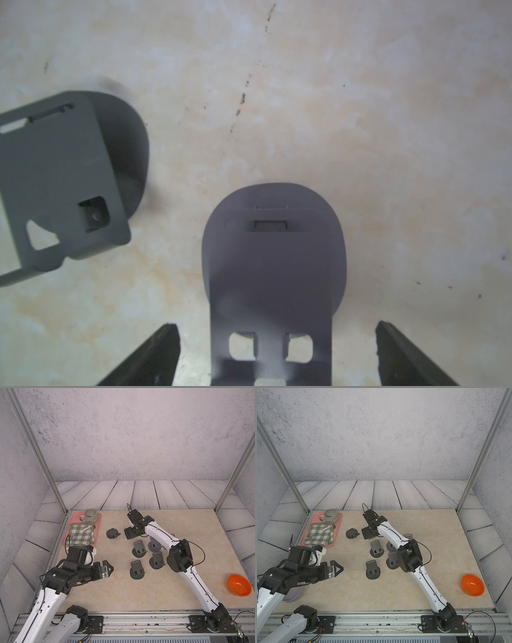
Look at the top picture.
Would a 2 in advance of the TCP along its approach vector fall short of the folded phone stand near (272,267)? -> no
